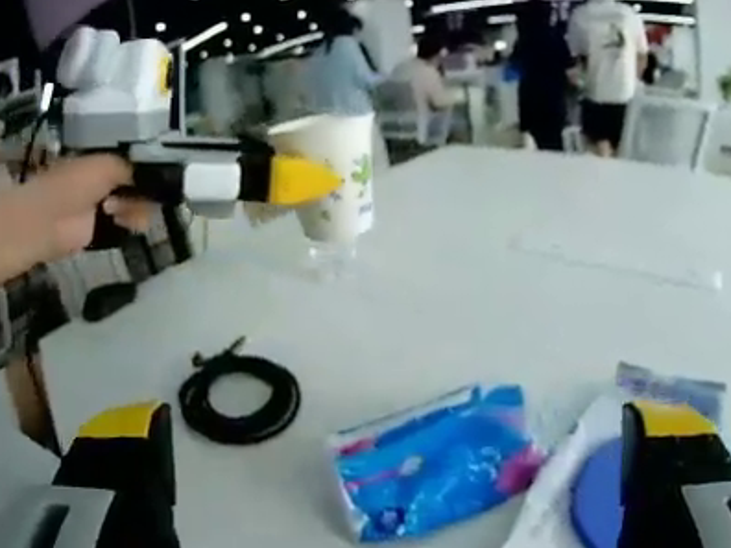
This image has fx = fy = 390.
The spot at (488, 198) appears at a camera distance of 694 millimetres.
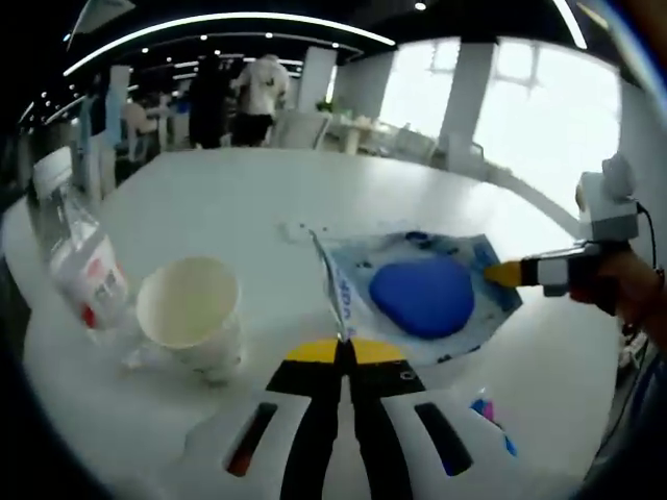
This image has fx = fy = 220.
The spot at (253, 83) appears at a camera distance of 1656 millimetres.
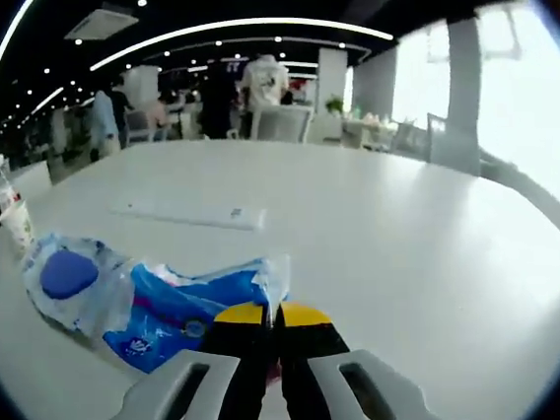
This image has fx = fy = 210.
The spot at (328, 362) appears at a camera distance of 55 millimetres.
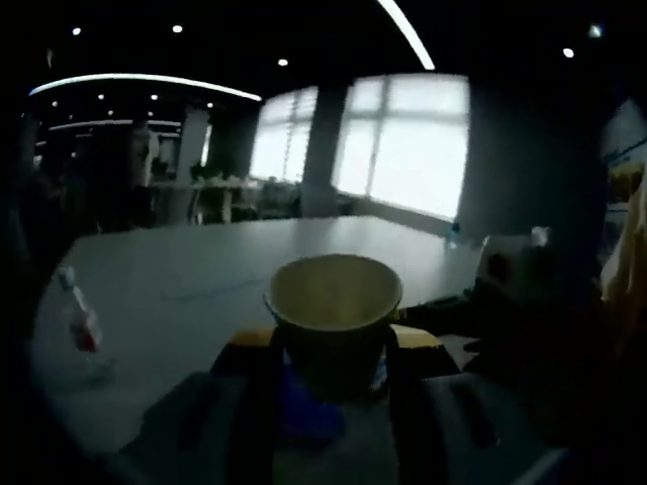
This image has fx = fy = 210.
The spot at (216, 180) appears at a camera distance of 2972 millimetres.
